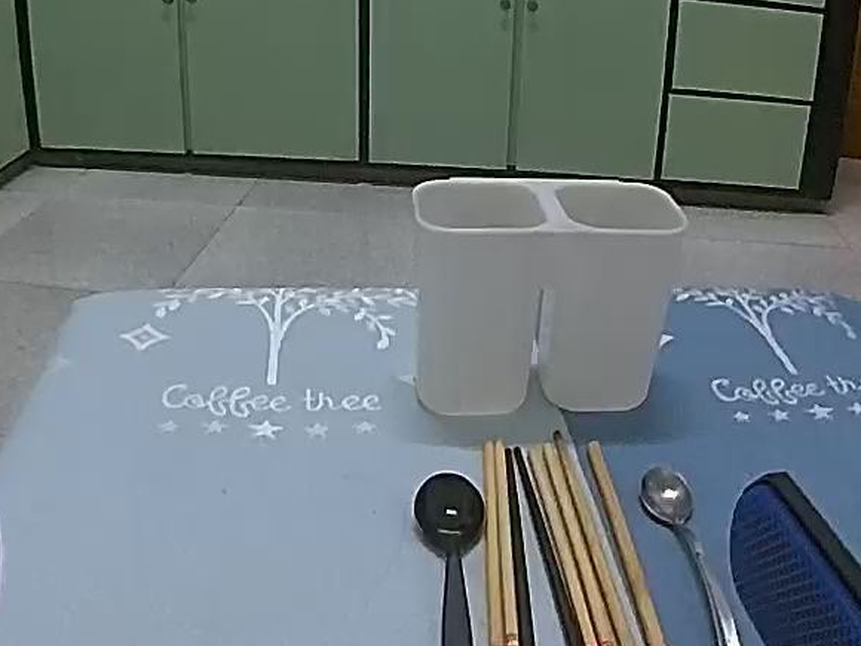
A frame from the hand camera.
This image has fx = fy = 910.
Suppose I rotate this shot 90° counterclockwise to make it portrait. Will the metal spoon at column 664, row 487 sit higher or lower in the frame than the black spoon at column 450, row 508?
higher
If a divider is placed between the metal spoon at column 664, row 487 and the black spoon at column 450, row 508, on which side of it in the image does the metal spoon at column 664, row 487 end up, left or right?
right
